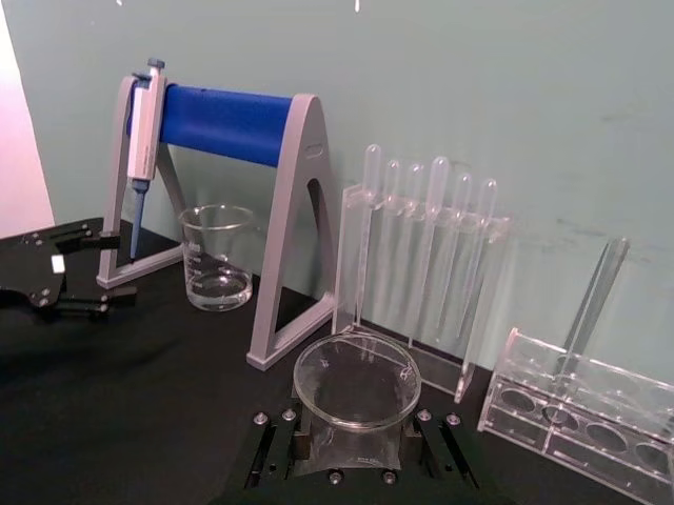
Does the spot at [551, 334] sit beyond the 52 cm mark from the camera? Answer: No
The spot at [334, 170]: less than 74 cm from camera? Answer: Yes
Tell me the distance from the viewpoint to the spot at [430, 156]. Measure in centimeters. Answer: 42.7 cm
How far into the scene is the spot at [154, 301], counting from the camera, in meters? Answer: 0.541 m
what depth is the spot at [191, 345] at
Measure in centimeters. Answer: 46.4 cm
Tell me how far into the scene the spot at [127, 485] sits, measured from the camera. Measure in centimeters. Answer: 30.9 cm
